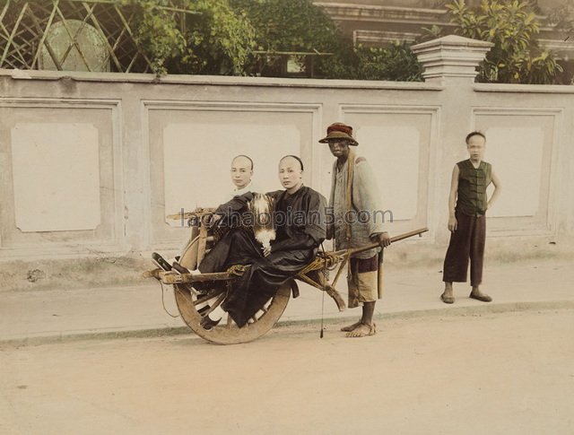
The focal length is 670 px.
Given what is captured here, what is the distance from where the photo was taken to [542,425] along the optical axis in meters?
4.09

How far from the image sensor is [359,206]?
232 inches

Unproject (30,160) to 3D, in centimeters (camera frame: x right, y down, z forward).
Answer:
(-274, -60, 719)

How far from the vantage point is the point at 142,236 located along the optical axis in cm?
767

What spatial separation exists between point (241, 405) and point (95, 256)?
12.3 feet

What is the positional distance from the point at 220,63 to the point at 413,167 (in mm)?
2778

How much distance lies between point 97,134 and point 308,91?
2.51 meters

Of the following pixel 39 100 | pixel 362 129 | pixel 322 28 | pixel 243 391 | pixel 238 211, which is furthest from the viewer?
pixel 322 28

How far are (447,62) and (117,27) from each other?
4.11m

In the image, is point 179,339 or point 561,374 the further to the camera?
point 179,339

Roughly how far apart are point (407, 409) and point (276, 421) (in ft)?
2.82

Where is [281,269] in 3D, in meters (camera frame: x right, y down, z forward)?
(-0.05, 0.43, 5.55)

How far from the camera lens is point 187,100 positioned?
762 centimetres

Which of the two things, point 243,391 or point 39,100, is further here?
point 39,100

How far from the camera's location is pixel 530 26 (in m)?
9.61

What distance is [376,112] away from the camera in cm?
841

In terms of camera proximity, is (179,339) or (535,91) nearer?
(179,339)

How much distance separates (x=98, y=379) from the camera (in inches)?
190

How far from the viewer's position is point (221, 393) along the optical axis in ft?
15.0

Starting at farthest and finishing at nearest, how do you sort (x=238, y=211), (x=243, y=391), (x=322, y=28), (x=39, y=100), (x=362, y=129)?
(x=322, y=28)
(x=362, y=129)
(x=39, y=100)
(x=238, y=211)
(x=243, y=391)

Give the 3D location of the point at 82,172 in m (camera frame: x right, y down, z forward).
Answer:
(-2.25, -0.49, 7.39)

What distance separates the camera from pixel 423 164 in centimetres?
871

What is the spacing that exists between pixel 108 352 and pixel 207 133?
3.09 meters
